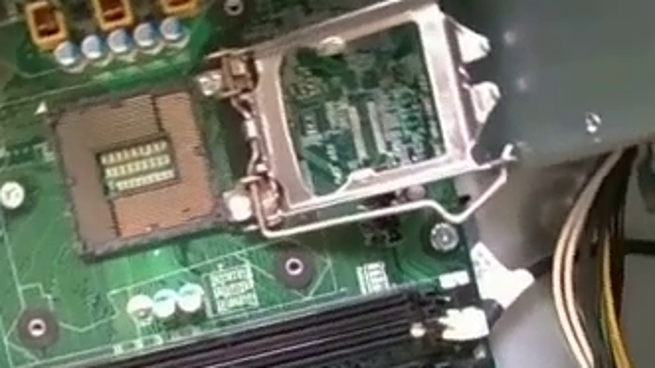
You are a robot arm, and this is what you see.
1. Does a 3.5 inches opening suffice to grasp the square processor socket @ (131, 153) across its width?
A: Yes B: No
A
